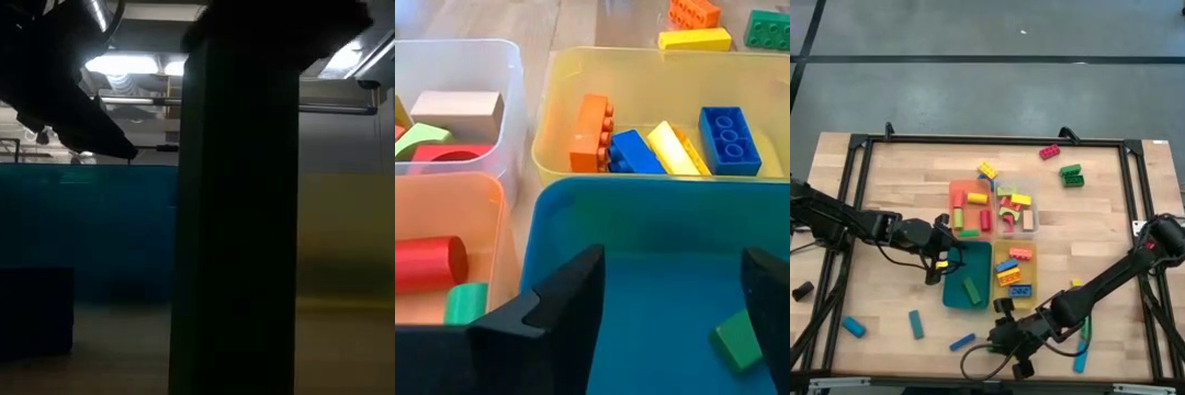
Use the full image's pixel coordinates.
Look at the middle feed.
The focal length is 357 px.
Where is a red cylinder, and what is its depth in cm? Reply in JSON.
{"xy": [399, 264], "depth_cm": 19.1}
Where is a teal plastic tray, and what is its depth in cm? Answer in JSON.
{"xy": [718, 203], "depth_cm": 19.7}
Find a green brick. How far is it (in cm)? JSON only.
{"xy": [736, 340], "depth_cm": 18.9}
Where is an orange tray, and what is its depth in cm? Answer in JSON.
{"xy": [492, 197], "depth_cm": 18.9}
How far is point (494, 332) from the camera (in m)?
0.043
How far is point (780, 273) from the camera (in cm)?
8.3
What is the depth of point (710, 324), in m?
0.204
